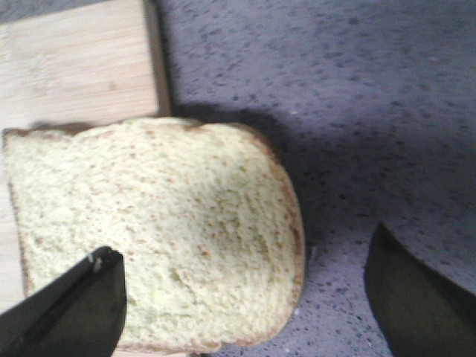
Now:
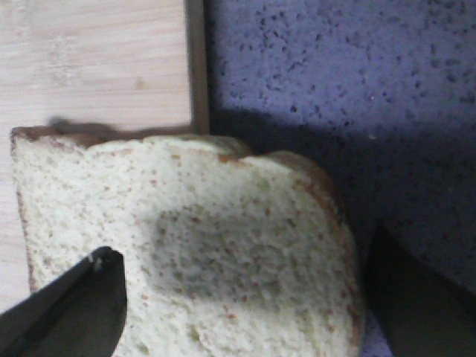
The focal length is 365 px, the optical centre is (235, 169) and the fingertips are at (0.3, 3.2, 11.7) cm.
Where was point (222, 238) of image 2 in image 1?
[192, 191]
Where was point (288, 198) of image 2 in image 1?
[238, 151]
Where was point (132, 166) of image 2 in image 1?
[113, 145]
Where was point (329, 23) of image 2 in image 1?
[253, 34]
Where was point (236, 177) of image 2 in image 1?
[199, 140]
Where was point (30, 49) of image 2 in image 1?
[12, 68]
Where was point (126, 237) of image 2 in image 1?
[111, 204]
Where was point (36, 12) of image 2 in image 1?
[18, 37]
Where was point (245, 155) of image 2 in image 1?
[203, 123]
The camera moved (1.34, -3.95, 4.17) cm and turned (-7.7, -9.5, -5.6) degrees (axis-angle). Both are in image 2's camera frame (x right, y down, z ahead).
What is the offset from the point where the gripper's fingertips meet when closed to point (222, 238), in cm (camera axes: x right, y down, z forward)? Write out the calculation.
Same point in image 1: (192, 191)
Lens distortion: small
With the camera's turn undone = (192, 191) rotated by (7.7, 9.5, 5.6) degrees = (253, 141)
Parallax in y = 141 - 238 = -97 px
Pixels from centre = 141 - 169 = -28 px
Depth = (focal length * move down - pixels from centre * move ahead) / parallax = (365 * (-3.95) - (-28) * 4.17) / (-97) = (-1441.75 - (-116.76)) / (-97) = -1324.99 / (-97) = 13.7 cm
Right of the camera = (x - centre x) * depth / focal length = (222 - 235) * 13.7 / 365 = -0.5 cm
Down from the camera = (y - centre y) * depth / focal length = (238 - 169) * 13.7 / 365 = 2.6 cm
Offset = (right, down, depth) - fingertips = (-0.5, 2.6, 13.7) - (0.3, 3.2, 11.7) = (-0.8, -0.6, 2.0) cm
Is that point where the fingertips would close? no
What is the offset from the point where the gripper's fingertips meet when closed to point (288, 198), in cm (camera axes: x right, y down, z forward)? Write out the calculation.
Same point in image 1: (238, 151)
Lens distortion: small
With the camera's turn undone = (238, 151) rotated by (7.7, 9.5, 5.6) degrees = (304, 104)
Parallax in y = 104 - 198 = -94 px
Pixels from centre = 104 - 169 = -65 px
Depth = (focal length * move down - pixels from centre * move ahead) / parallax = (365 * (-3.95) - (-65) * 4.17) / (-94) = (-1441.75 - (-271.05)) / (-94) = -1170.7 / (-94) = 12.5 cm
Right of the camera = (x - centre x) * depth / focal length = (288 - 235) * 12.5 / 365 = 1.8 cm
Down from the camera = (y - centre y) * depth / focal length = (198 - 169) * 12.5 / 365 = 1.0 cm
Offset = (right, down, depth) - fingertips = (1.8, 1.0, 12.5) - (0.3, 3.2, 11.7) = (1.5, -2.2, 0.8) cm
Is that point where the fingertips would close? maybe
